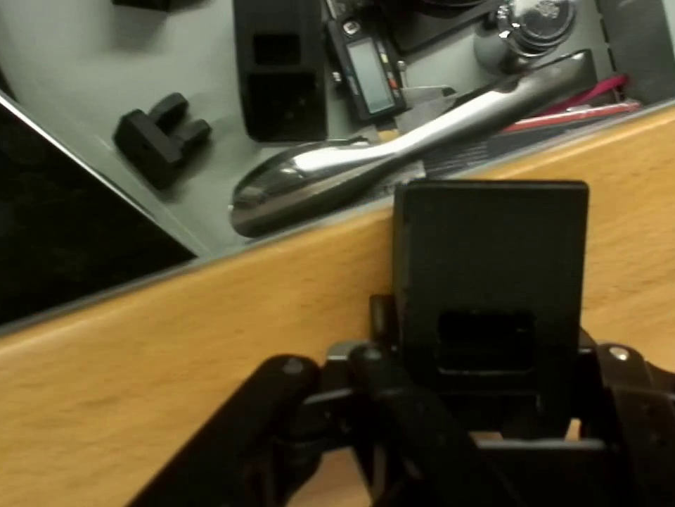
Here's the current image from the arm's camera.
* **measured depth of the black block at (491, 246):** 0.131 m
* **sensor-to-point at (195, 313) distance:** 0.173 m
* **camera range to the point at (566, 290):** 0.131 m
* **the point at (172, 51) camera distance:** 0.307 m
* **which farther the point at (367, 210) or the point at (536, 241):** the point at (367, 210)
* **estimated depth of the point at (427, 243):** 0.133 m
